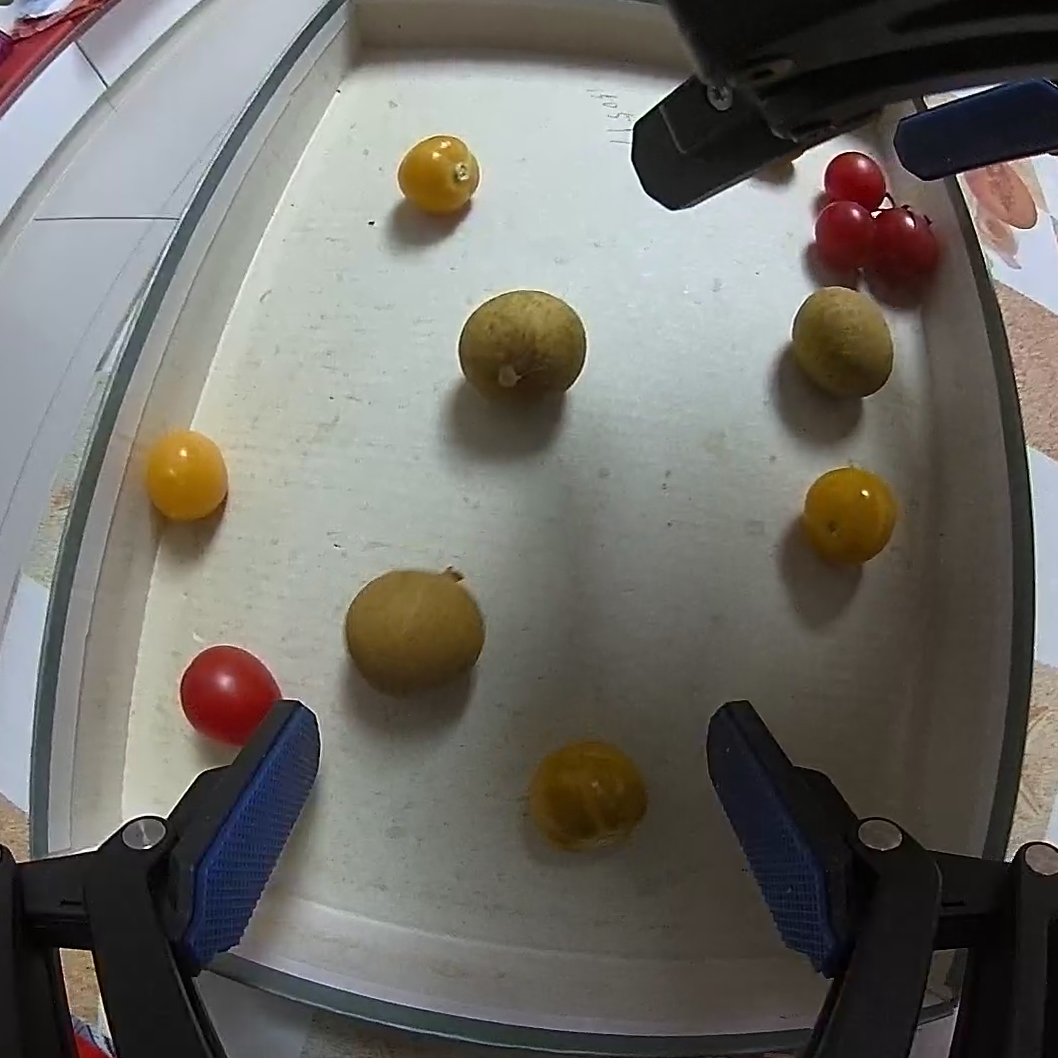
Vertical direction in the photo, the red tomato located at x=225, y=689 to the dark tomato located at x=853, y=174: up.
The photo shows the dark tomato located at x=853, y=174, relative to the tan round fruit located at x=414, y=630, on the right.
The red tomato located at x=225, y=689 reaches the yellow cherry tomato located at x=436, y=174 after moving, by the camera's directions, 3.9 centimetres right, 12.6 centimetres up and 2.6 centimetres forward.
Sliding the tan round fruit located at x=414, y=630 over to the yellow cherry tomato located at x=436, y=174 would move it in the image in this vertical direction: up.
